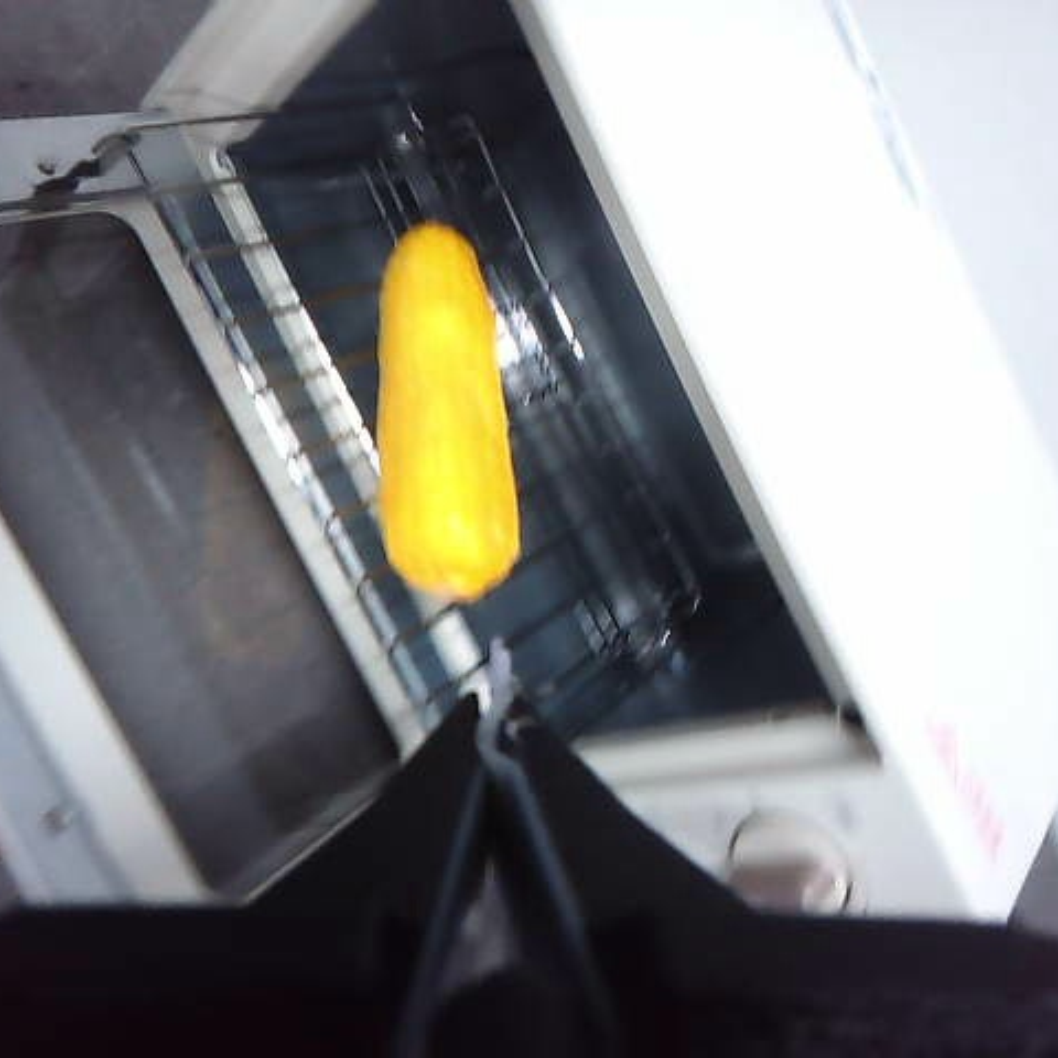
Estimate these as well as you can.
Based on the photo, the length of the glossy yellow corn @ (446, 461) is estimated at 0.125 m.
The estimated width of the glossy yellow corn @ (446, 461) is 0.039 m.
